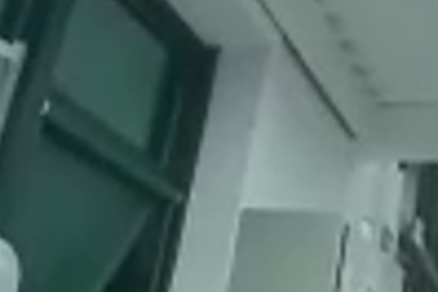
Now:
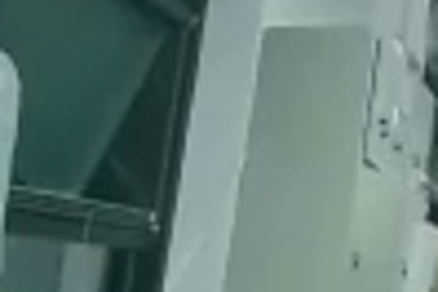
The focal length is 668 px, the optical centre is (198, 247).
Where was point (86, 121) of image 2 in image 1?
[73, 287]
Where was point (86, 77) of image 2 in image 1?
[76, 247]
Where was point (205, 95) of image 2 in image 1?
[186, 268]
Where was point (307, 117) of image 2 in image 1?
out of view
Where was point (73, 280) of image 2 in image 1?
out of view
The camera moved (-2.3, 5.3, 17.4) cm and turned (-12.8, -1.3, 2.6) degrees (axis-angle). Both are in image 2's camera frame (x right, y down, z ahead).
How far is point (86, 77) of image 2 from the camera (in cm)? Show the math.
Match in image 1: (76, 247)
Lens distortion: too large to triangulate
Estimated depth ≈ 214.0 cm
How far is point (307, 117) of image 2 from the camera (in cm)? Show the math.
Match in image 1: out of view, so can't triangulate
Estimated depth ≈ 213.1 cm
